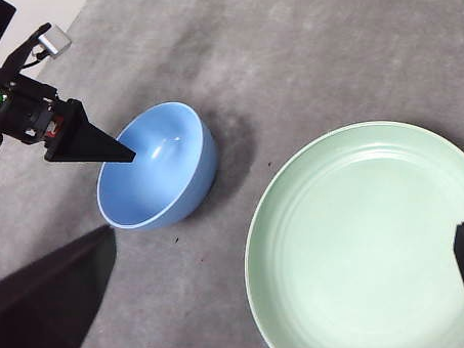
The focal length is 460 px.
Which way does the blue bowl at (x=150, y=192) travel if it's shoved inward, toward the photo's middle, right or left?
right
Would the blue bowl at (x=150, y=192) survive a crop that discards the left half of the image?
no
